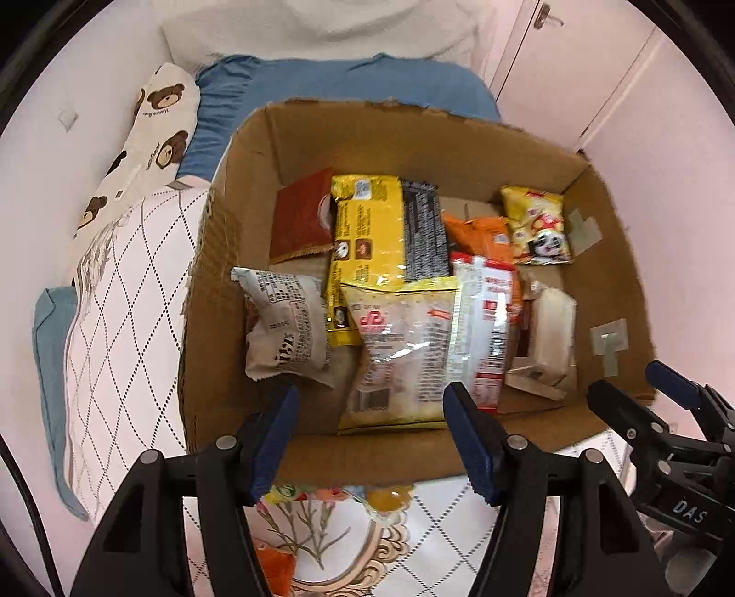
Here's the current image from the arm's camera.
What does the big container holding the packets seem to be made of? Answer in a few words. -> Brown cardboard
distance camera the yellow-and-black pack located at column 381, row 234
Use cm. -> I'd say 21.6 cm.
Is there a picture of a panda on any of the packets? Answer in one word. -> Yes
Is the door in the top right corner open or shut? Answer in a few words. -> It looks shut
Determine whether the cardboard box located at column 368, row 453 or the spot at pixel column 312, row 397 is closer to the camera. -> The cardboard box located at column 368, row 453 is closer to the camera.
